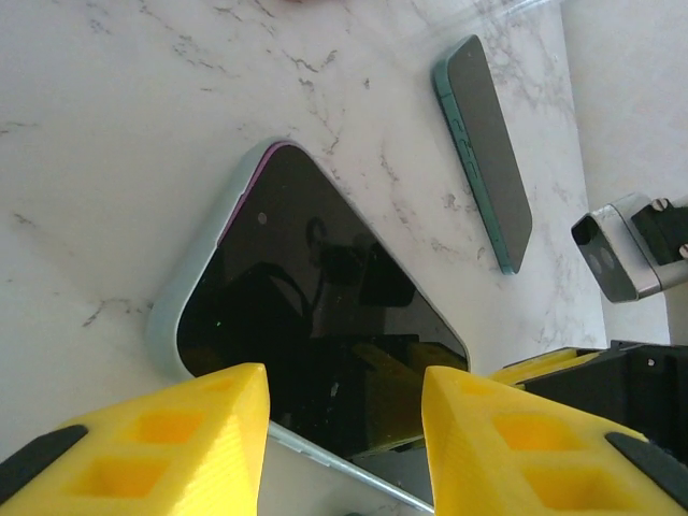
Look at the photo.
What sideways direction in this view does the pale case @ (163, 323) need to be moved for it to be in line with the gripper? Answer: Right
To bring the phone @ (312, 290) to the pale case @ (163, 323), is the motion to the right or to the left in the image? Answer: Left
